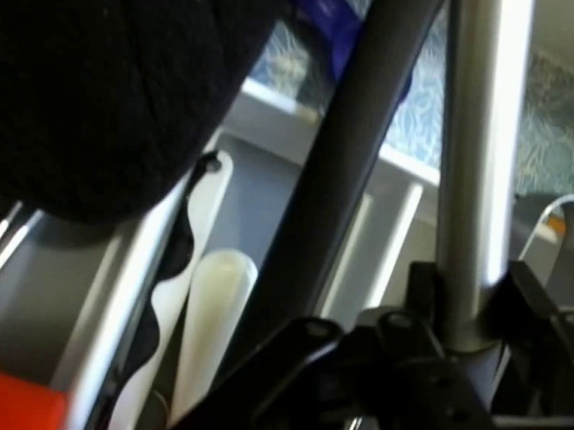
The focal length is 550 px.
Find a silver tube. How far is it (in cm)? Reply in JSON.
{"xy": [492, 1], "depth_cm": 12.4}
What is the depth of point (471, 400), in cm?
9.4
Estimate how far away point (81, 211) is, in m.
0.188
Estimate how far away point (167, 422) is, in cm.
25.2
